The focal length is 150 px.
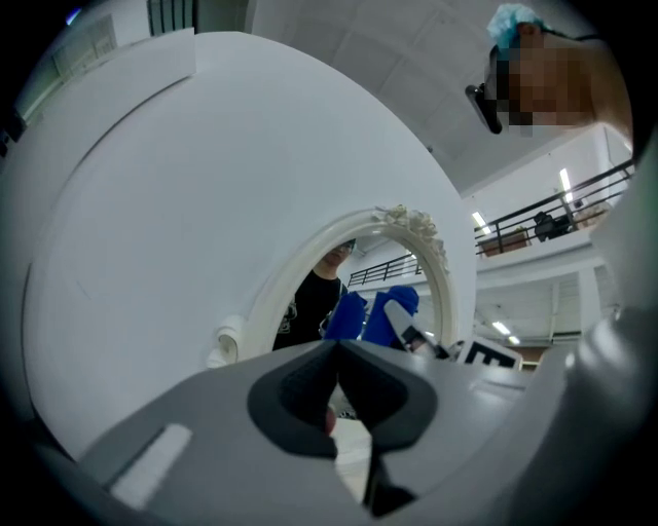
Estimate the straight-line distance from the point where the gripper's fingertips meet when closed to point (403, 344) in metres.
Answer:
0.11

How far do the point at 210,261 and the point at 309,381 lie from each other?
0.28 metres

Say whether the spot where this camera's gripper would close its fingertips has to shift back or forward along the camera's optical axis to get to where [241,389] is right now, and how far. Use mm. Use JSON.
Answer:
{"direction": "back", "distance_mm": 64}

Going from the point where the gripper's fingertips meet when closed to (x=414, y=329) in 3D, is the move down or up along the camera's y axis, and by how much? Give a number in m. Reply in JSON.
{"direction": "down", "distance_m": 0.028}

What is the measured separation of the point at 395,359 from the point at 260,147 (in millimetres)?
495

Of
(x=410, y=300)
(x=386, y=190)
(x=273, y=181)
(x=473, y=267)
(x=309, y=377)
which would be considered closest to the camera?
(x=309, y=377)

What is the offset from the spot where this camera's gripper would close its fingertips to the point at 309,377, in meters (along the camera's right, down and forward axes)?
(-0.020, 0.011, -0.035)

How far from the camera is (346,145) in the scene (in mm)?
442

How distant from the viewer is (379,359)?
75 mm

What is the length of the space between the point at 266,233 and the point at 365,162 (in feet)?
1.28

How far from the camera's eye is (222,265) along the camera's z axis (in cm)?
25.0

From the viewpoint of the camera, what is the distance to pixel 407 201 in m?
0.47

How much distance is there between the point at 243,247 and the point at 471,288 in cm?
83.9

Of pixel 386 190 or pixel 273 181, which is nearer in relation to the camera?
pixel 273 181

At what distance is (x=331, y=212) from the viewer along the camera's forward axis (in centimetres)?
34.9

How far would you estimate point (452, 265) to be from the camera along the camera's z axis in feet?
1.66

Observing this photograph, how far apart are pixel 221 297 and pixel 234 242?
0.10 m

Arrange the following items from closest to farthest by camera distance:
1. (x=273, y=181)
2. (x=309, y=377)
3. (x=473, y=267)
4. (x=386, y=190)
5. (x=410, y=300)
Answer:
(x=309, y=377) → (x=410, y=300) → (x=273, y=181) → (x=386, y=190) → (x=473, y=267)

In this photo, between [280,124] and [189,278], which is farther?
[280,124]

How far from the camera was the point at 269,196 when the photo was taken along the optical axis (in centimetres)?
31.1

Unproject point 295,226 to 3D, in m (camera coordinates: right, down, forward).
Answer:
(-0.075, -0.076, 0.312)

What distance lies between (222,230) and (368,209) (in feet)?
1.02

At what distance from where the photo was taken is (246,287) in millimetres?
255

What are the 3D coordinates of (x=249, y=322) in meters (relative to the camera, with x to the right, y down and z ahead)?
(-0.129, 0.092, 0.217)

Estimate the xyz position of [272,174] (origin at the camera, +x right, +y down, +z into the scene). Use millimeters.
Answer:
(-140, -211, 327)

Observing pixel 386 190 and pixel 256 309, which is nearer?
pixel 256 309

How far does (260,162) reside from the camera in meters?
0.32
